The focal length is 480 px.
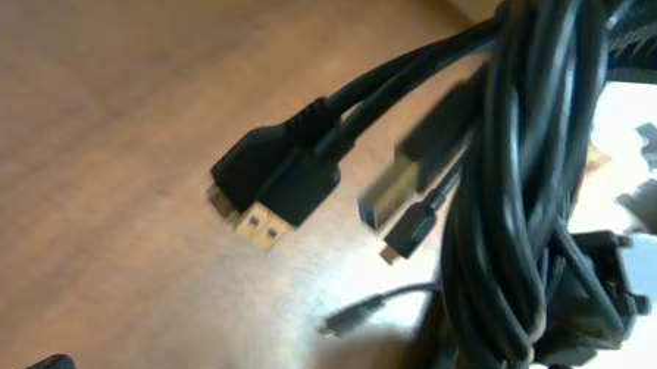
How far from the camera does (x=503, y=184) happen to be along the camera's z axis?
0.108 m

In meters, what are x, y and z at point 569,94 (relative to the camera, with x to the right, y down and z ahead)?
(0.055, -0.020, 0.111)

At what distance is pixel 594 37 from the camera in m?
0.112

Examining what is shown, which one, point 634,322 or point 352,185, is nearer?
point 634,322

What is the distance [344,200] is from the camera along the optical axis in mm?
470

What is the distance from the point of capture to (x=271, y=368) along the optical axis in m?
0.349

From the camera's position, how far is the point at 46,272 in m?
0.307

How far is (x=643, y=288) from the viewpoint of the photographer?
30.2 centimetres

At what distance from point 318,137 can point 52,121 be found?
11.48 inches

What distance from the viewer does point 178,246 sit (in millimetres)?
361

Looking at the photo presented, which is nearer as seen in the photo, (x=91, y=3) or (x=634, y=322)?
(x=634, y=322)

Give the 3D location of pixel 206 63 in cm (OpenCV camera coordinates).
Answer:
(-11.9, -11.7, 47.3)

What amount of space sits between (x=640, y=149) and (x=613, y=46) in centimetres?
258.9

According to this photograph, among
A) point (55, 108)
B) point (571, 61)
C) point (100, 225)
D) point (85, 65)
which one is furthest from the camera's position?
point (85, 65)

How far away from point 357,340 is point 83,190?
0.812 ft

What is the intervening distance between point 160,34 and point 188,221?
0.653 feet

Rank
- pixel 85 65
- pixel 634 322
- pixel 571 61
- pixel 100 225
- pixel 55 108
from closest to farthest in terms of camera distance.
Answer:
pixel 571 61, pixel 634 322, pixel 100 225, pixel 55 108, pixel 85 65

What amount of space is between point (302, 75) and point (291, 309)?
26.8 cm

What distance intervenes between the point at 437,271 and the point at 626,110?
90.47 inches

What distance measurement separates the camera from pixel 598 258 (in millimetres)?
327

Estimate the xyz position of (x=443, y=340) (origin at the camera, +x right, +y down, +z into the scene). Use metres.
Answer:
(0.102, 0.139, 0.419)

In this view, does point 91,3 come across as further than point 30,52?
Yes

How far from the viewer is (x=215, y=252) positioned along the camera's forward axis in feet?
1.228
